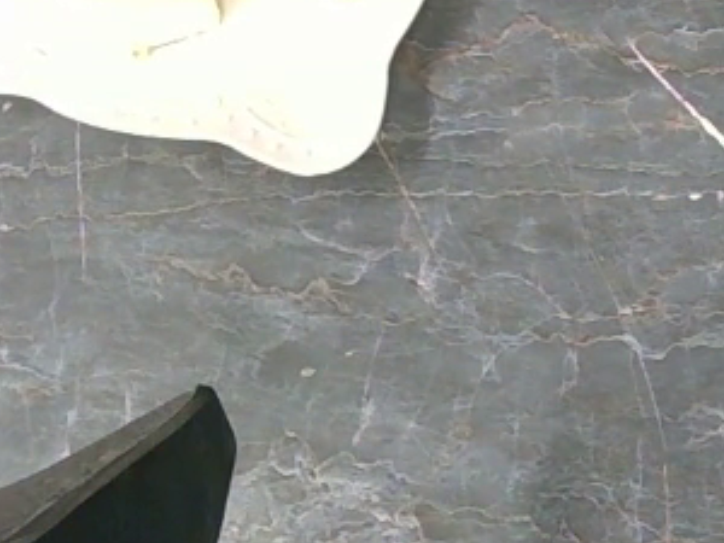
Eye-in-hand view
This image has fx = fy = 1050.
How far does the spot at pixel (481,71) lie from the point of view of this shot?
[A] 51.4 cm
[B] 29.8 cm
B
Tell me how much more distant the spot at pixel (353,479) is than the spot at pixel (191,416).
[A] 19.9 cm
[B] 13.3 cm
B
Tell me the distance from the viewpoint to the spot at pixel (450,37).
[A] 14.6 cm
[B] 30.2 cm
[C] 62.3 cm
B
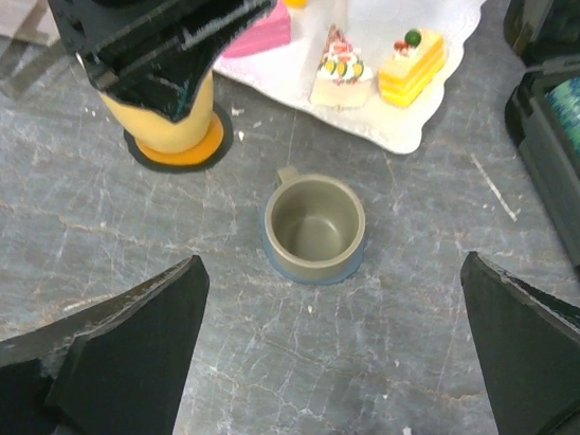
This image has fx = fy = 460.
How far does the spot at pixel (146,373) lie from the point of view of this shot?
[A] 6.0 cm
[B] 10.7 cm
B
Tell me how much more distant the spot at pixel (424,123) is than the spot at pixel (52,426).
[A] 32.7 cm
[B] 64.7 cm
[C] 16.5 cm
A
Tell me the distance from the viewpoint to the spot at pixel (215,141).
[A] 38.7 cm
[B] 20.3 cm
A
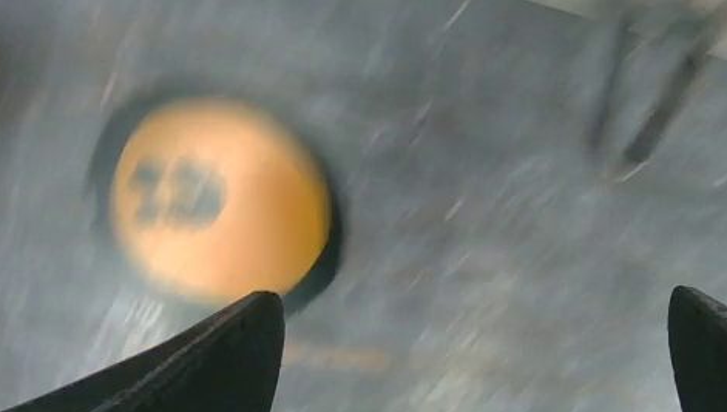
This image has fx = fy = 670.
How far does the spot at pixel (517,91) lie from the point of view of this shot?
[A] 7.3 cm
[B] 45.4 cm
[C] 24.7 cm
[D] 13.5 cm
C
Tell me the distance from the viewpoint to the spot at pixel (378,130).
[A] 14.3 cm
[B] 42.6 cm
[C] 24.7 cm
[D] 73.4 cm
C
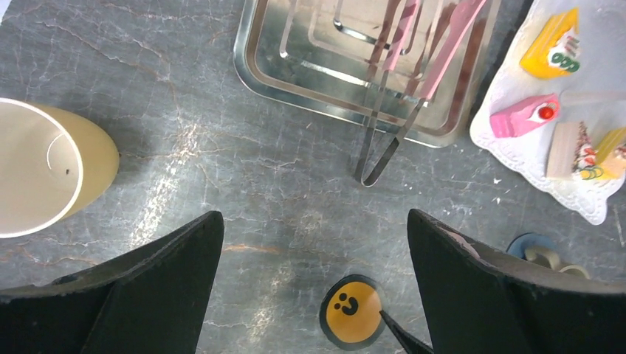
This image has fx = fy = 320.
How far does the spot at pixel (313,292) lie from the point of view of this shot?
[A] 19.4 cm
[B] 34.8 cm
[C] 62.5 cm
B
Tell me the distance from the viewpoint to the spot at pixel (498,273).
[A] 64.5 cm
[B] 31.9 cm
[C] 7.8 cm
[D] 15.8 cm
C
